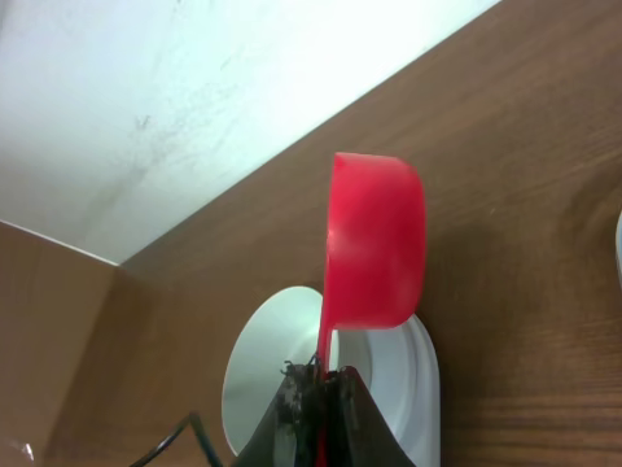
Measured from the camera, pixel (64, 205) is 33.9 in away.
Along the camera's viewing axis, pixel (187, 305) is 25.6 in out.
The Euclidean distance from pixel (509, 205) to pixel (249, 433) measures 9.9 in.
